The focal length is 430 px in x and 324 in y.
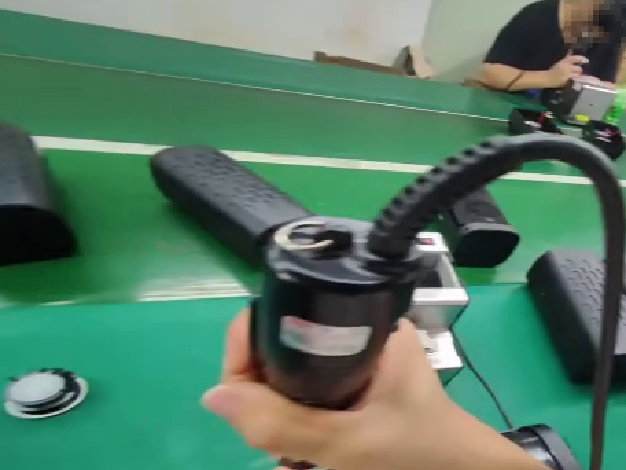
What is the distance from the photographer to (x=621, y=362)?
401mm

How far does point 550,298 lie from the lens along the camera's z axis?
1.648ft

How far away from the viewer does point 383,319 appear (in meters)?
0.117

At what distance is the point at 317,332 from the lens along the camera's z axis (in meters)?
0.108

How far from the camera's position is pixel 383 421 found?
14.7cm

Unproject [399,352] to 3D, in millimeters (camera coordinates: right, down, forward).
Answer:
(31, 59, 157)

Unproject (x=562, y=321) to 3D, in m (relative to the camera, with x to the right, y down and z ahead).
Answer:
(0.305, 0.136, 0.470)

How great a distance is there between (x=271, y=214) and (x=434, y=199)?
0.469 metres

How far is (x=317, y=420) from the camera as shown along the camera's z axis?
0.138m

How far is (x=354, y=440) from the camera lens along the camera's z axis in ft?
0.454

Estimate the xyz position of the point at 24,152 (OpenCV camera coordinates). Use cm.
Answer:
(-31.1, -11.3, 65.2)

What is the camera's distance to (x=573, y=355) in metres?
0.447

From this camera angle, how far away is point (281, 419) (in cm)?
13.8
